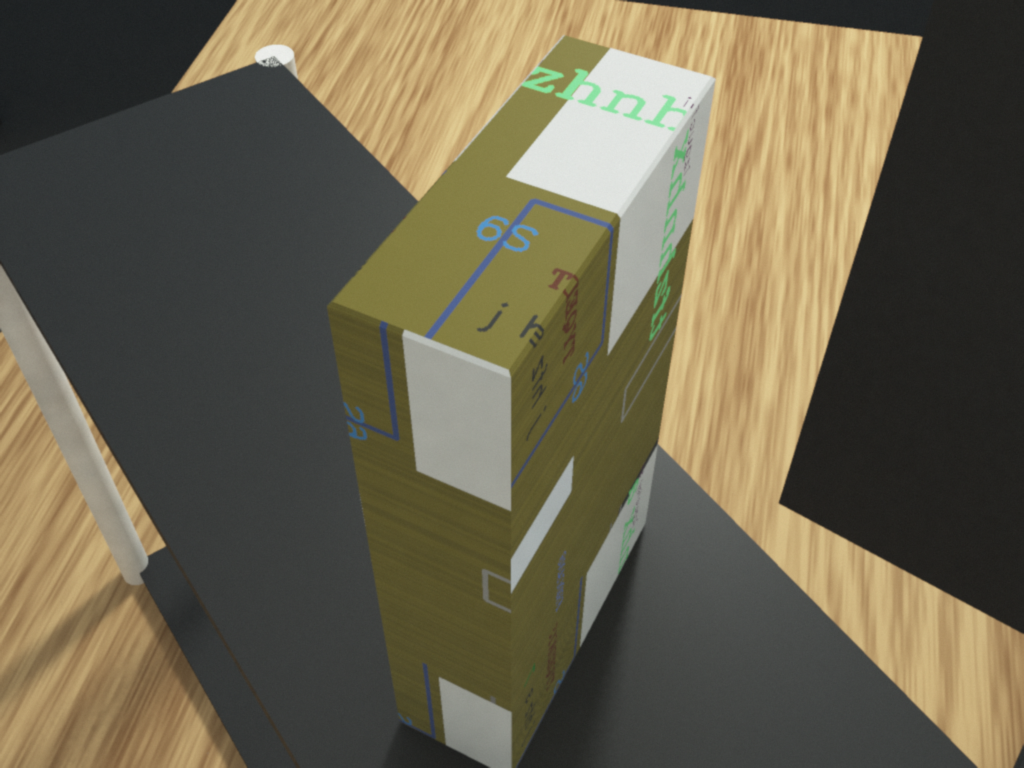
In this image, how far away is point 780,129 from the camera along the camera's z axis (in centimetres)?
102.6

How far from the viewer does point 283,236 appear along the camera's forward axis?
45.6cm

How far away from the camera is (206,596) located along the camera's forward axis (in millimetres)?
349

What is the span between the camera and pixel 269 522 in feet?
1.20

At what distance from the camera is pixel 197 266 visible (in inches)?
17.49

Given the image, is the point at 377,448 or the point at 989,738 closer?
the point at 377,448

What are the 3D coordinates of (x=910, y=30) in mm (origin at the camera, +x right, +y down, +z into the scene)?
(812, -720, 2317)

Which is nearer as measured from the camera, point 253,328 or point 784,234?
point 253,328

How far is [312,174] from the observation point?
481mm

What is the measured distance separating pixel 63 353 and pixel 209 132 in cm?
13.5

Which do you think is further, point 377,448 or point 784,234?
point 784,234

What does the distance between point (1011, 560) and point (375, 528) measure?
16.39 inches

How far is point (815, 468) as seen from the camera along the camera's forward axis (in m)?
0.60

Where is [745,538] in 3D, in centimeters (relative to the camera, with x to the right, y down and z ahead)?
(7.4, 4.9, 36.2)

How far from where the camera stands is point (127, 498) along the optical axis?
2.501 ft

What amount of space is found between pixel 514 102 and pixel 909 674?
1.823 ft

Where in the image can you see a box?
[520, 385]

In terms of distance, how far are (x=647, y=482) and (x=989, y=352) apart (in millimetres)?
220
